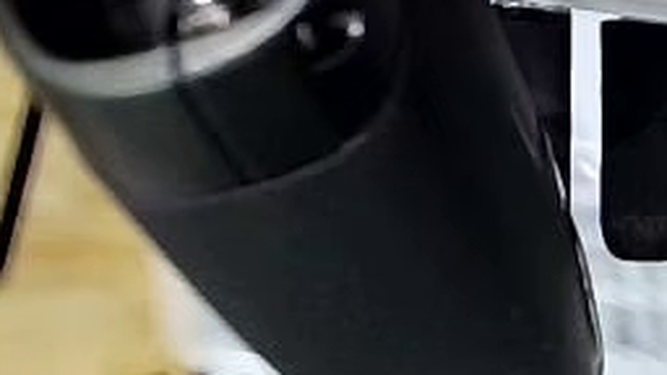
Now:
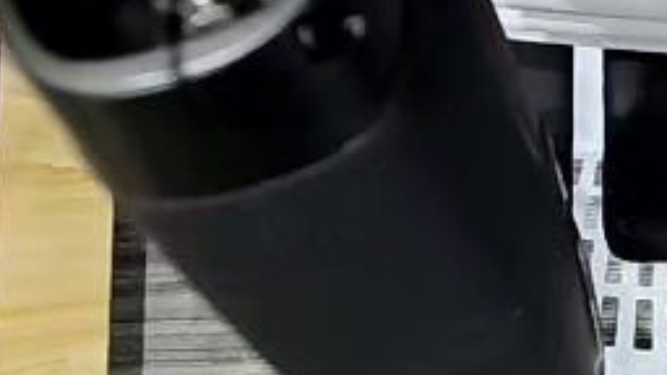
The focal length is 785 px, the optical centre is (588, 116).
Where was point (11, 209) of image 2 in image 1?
hidden
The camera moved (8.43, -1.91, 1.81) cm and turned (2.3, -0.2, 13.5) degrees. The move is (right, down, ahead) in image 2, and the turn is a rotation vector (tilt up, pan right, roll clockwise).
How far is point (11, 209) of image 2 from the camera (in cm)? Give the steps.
In image 1: hidden, so can't triangulate
Estimated depth ~ 48.8 cm
